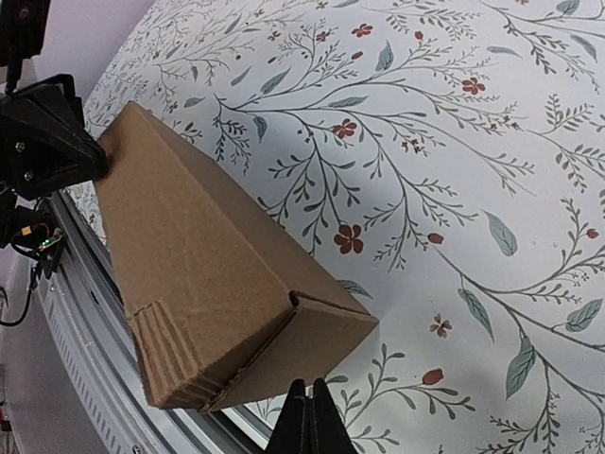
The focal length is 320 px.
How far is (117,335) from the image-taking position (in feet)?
0.84

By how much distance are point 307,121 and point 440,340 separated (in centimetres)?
16.4

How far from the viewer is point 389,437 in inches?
5.39

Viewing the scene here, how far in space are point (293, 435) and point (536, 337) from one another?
0.13 m

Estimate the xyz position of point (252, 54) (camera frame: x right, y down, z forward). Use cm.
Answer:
(-4.9, -16.3, 27.8)

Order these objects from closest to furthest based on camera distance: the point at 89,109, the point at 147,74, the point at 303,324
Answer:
1. the point at 303,324
2. the point at 147,74
3. the point at 89,109

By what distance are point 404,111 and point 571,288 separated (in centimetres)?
14.0

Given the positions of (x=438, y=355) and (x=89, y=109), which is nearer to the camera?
(x=438, y=355)

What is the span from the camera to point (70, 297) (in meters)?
0.32

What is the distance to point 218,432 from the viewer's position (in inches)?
7.20

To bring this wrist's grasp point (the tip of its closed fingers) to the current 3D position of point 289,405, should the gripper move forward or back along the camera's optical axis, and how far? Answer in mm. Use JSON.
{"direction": "back", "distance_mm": 18}

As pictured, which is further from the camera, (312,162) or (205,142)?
(205,142)

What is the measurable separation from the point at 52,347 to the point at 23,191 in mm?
296

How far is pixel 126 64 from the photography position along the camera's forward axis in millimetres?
458

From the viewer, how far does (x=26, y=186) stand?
0.15 meters

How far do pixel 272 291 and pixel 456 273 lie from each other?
104 mm

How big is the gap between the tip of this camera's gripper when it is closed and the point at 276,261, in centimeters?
4.4

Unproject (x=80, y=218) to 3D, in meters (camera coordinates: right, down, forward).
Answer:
(-0.299, -0.008, 0.363)

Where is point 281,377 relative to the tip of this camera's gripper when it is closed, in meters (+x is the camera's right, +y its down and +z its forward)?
(-0.010, 0.006, 0.021)

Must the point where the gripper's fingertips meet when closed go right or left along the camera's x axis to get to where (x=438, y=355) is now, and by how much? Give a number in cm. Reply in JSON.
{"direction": "right", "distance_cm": 6.5}

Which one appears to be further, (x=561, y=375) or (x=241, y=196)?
(x=241, y=196)

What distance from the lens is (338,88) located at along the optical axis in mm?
215

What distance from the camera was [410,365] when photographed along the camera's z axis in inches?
5.70

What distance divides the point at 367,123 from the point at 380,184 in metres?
0.04

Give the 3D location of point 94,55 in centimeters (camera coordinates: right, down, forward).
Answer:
(-44.4, -35.9, 51.7)

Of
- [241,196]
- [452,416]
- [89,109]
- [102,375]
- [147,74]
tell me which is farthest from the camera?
[89,109]

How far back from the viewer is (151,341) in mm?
86
